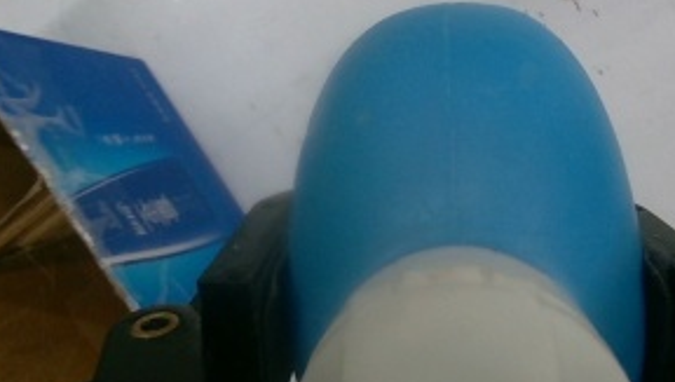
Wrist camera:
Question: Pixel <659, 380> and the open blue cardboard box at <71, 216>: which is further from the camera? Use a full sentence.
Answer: Between pixel <659, 380> and the open blue cardboard box at <71, 216>, the greater distance from the camera belongs to the open blue cardboard box at <71, 216>.

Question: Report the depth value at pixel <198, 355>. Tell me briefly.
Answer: The scene depth at pixel <198, 355> is 6.5 cm.

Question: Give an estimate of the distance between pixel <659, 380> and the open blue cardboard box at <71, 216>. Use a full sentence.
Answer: The direct distance between pixel <659, 380> and the open blue cardboard box at <71, 216> works out to 25.2 cm.

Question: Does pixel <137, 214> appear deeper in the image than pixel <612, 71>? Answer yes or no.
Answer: no

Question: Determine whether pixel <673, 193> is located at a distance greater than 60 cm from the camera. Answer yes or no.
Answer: no

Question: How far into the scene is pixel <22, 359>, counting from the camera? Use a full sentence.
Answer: In this image, the depth of pixel <22, 359> is roughly 30.3 cm.

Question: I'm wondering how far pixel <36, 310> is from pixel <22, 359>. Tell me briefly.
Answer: From pixel <22, 359> to pixel <36, 310> it is 3.3 cm.

